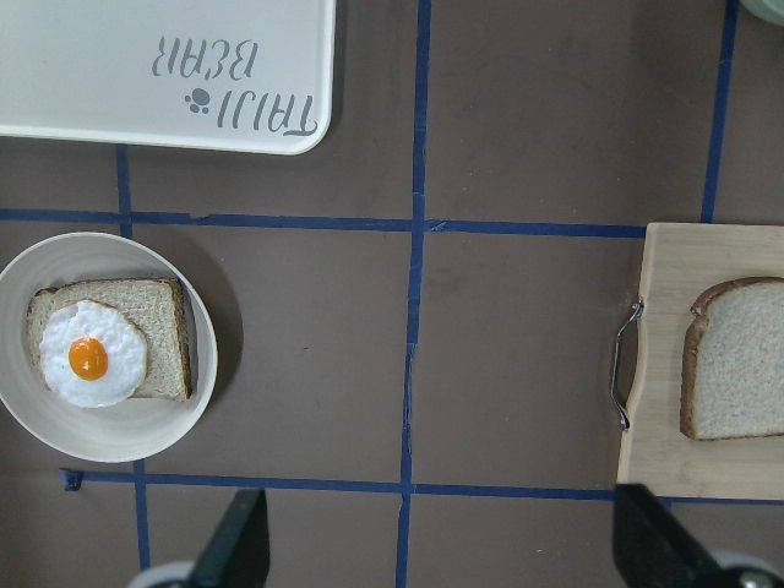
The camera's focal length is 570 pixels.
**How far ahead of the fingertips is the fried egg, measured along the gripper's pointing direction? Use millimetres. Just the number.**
304

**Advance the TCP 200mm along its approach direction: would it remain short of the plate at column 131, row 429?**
yes

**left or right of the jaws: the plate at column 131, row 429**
left

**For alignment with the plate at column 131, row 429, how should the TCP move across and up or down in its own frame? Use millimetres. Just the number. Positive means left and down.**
(245, 99)

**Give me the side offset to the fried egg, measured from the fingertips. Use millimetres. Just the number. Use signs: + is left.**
259

